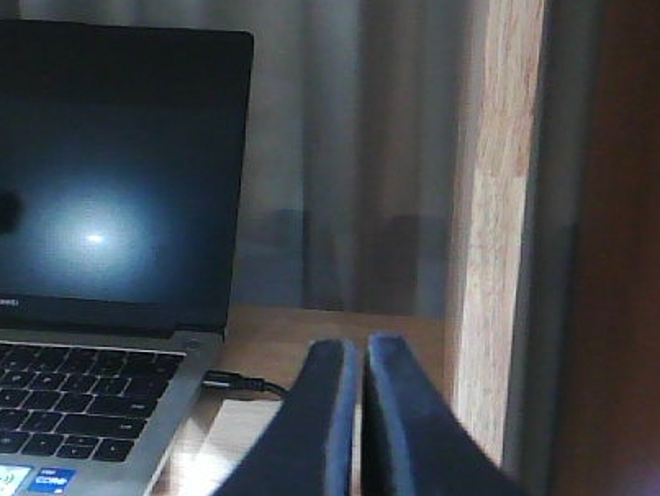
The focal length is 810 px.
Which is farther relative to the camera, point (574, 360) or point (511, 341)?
point (574, 360)

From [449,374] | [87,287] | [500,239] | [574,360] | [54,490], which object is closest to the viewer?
[500,239]

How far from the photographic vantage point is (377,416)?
9.9 cm

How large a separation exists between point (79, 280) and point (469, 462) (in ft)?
1.676

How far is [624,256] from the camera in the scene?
615 mm

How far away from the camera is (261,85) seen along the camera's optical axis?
659 mm

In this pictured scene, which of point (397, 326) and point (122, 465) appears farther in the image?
point (397, 326)

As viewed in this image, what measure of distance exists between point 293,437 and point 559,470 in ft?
2.338

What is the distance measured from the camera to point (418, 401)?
97 mm

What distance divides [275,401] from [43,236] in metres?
0.206

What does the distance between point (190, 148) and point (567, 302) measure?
0.355 meters

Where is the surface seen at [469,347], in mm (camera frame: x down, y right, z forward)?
(35, 49, 285)

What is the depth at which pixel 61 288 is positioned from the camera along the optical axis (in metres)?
0.561

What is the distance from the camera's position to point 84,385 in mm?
487

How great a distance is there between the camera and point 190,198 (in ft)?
1.847

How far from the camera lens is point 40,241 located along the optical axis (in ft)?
1.859

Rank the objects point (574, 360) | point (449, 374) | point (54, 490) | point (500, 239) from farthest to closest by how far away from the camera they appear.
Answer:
1. point (574, 360)
2. point (54, 490)
3. point (449, 374)
4. point (500, 239)

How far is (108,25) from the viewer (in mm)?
596

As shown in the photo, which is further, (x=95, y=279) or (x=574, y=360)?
(x=574, y=360)

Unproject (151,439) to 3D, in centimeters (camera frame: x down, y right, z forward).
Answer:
(10.0, -9.3, 43.8)

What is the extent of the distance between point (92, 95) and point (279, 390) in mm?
257

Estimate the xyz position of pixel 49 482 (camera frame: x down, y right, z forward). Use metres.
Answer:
(0.112, -0.134, 0.405)

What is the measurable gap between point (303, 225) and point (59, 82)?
0.767 ft
